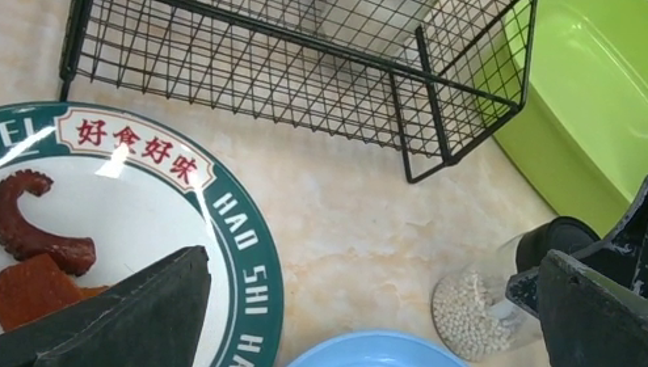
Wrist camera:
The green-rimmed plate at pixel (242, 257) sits 32.7 centimeters from the camera.
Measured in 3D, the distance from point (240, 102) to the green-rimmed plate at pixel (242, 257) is 12.0 centimeters.
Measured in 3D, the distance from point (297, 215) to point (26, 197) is 15.5 centimeters.
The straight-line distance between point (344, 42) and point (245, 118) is 9.4 centimeters.
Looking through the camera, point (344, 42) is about 41.9 centimeters away.
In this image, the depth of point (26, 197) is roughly 29.7 centimeters.
